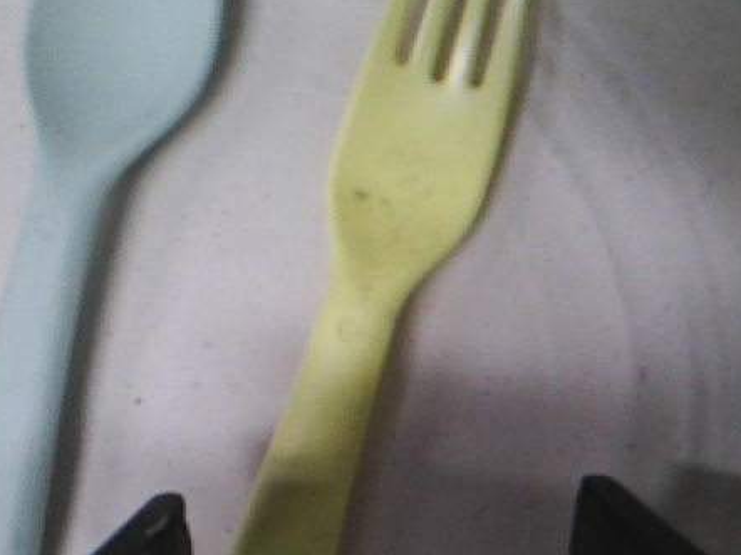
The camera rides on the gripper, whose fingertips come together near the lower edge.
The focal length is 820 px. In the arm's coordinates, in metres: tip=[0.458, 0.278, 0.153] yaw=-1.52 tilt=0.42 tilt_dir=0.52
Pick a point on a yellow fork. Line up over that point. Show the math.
Yellow fork: pixel (413, 165)
Where the gripper would land: (421, 517)
Error right in the image ~ 0.001 m
Error up in the image ~ 0.057 m
Image right, in the arm's axes = (cos(yaw), sin(yaw)) = (cos(-1.52), sin(-1.52)) = (0.051, -0.999)
Image up, in the arm's axes = (-sin(yaw), cos(yaw)) = (0.999, 0.051)
Move = error right * image right + error up * image up = 0.001 * (0.051, -0.999) + 0.057 * (0.999, 0.051) = (0.057, 0.002) m
Goal = tip + move = (0.458, 0.278) + (0.057, 0.002) = (0.515, 0.280) m
Length of the move = sqrt(0.057**2 + 0.002**2) = 0.057 m
Lined up before moving (within 0.02 m)? 0.057 >= 0.02, so no
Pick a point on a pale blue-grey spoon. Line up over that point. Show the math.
Pale blue-grey spoon: pixel (126, 10)
Where the gripper would land: (421, 517)
Error right in the image ~ -0.044 m
Error up in the image ~ 0.083 m
Image right, in the arm's axes = (cos(yaw), sin(yaw)) = (cos(-1.52), sin(-1.52)) = (0.051, -0.999)
Image up, in the arm's axes = (-sin(yaw), cos(yaw)) = (0.999, 0.051)
Move = error right * image right + error up * image up = -0.044 * (0.051, -0.999) + 0.083 * (0.999, 0.051) = (0.081, 0.048) m
Goal = tip + move = (0.458, 0.278) + (0.081, 0.048) = (0.539, 0.326) m
Length of the move = sqrt(0.081**2 + 0.048**2) = 0.094 m
Lined up before moving (within 0.02 m)? 0.094 >= 0.02, so no
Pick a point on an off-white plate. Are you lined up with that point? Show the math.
Off-white plate: pixel (652, 317)
Where the gripper would land: (421, 517)
Error right in the image ~ 0.038 m
Error up in the image ~ 0.032 m
Image right, in the arm's axes = (cos(yaw), sin(yaw)) = (cos(-1.52), sin(-1.52)) = (0.051, -0.999)
Image up, in the arm's axes = (-sin(yaw), cos(yaw)) = (0.999, 0.051)
Move = error right * image right + error up * image up = 0.038 * (0.051, -0.999) + 0.032 * (0.999, 0.051) = (0.034, -0.036) m
Goal = tip + move = (0.458, 0.278) + (0.034, -0.036) = (0.492, 0.242) m
Length of the move = sqrt(0.034**2 + (-0.036)**2) = 0.050 m
Lined up (within 0.02 m)? 0.050 >= 0.02, so no
